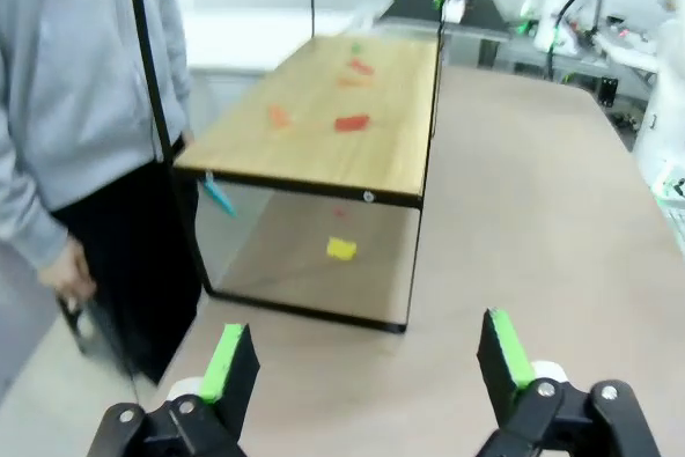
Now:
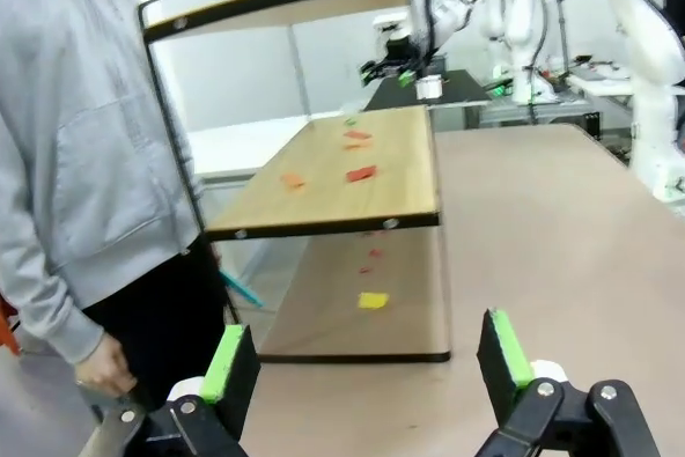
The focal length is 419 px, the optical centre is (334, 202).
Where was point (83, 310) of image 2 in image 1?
[50, 211]
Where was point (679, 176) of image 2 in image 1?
[681, 177]
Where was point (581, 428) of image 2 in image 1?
on the gripper
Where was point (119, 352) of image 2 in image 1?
[82, 257]
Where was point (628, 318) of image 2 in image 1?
[594, 331]
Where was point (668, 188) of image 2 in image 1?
[666, 185]
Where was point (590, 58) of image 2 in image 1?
[622, 22]
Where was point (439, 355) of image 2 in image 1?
[396, 326]
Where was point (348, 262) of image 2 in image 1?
[327, 197]
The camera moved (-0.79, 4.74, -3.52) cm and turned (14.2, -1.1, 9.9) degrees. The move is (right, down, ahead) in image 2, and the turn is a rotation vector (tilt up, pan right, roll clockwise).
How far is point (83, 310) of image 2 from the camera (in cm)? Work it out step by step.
Same point in image 1: (50, 211)
Lens distortion: too large to triangulate
Depth ≈ 54.4 cm
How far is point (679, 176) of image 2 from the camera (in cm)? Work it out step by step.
Same point in image 1: (681, 177)
Lens distortion: too large to triangulate
Depth ≈ 74.4 cm
